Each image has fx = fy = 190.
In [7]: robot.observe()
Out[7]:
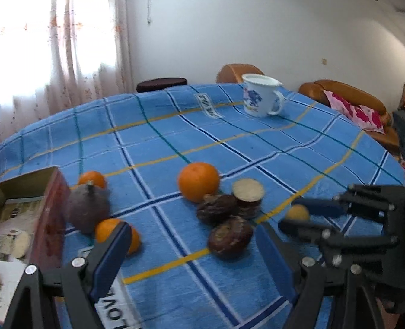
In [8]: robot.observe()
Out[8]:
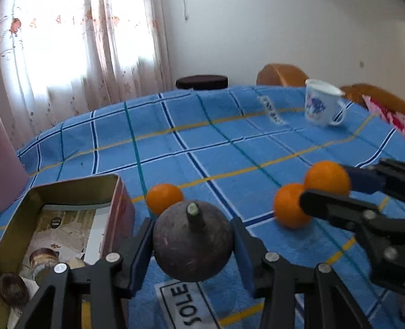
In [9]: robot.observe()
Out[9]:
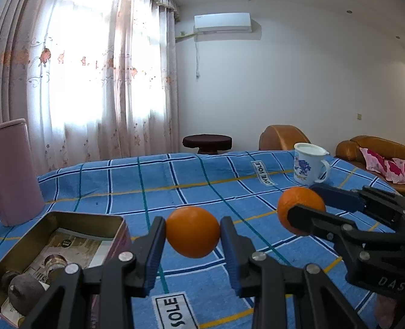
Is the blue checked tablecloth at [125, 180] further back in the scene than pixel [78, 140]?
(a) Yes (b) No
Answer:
(b) No
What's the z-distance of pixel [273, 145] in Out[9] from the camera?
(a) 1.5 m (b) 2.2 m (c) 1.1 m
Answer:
(a) 1.5 m
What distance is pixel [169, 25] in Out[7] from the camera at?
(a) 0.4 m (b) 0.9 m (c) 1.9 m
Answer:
(c) 1.9 m
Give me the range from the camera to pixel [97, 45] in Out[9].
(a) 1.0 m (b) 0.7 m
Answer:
(a) 1.0 m
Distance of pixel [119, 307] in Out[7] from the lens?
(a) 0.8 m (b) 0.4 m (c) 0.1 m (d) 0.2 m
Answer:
(c) 0.1 m
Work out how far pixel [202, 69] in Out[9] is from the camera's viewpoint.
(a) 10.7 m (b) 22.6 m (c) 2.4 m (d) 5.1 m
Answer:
(c) 2.4 m
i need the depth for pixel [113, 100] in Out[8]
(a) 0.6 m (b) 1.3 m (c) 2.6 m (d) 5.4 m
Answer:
(b) 1.3 m
